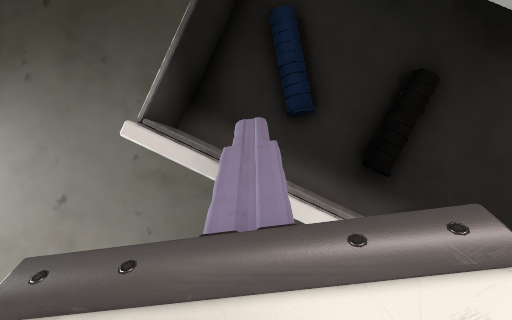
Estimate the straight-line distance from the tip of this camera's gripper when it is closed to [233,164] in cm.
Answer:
7.0

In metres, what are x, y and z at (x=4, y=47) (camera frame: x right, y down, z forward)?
(-0.872, -0.390, 1.000)

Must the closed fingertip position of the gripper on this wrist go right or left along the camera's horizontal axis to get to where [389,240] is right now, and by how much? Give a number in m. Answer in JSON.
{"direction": "right", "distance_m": 0.034}

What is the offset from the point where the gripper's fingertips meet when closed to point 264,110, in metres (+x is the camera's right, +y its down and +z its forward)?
(0.012, -0.042, 0.143)

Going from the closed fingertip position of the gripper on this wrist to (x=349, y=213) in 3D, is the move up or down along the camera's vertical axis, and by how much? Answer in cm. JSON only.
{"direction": "down", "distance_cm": 6.8}

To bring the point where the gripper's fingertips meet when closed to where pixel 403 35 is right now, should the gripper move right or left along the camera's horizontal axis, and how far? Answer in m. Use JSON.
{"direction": "right", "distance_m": 0.177}

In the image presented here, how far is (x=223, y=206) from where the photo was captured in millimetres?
110

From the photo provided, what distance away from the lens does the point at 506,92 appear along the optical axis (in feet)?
1.097

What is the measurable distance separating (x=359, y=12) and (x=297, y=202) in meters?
0.252

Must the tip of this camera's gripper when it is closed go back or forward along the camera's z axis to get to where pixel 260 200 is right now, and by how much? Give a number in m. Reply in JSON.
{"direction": "back", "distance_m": 0.098}

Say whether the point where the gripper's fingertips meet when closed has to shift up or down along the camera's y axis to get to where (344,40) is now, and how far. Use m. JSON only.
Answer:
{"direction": "up", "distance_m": 0.125}

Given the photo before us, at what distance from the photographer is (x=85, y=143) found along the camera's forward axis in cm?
98.2

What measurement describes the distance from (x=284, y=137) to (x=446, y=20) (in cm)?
23.4

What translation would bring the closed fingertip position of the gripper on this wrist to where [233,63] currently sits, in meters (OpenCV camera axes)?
(-0.025, -0.100, 0.145)

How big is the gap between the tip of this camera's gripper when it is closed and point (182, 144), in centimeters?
8.3

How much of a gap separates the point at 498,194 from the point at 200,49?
378 mm

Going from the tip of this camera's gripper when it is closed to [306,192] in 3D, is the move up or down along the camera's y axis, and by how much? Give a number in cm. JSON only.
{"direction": "down", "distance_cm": 5.0}

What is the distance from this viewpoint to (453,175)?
0.338 meters

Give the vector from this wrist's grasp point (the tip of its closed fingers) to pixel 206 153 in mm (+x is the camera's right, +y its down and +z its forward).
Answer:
(-42, 13, 51)

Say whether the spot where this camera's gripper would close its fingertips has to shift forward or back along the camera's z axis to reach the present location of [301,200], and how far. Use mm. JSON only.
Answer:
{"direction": "forward", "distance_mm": 48}
